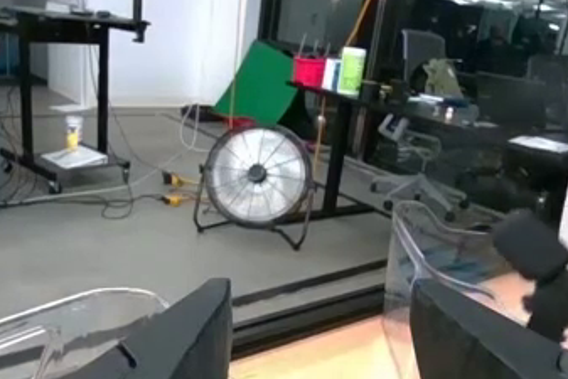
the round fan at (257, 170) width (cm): 48
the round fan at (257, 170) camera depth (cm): 240
